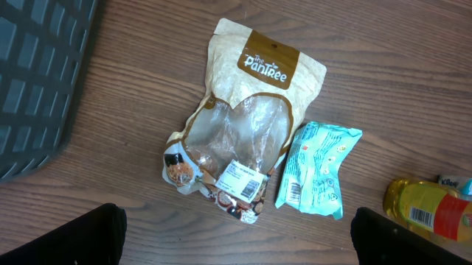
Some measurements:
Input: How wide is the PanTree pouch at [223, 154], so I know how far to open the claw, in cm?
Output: approx. 11.8 centimetres
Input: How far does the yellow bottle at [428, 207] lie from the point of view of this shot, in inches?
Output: approx. 10.5 inches
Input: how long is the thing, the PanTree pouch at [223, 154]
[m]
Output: approx. 0.212 metres
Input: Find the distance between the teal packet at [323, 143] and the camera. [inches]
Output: approx. 11.3 inches
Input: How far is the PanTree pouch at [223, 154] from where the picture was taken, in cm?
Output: approx. 27.7 centimetres
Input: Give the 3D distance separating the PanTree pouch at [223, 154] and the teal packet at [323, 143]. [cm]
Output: approx. 12.0 centimetres
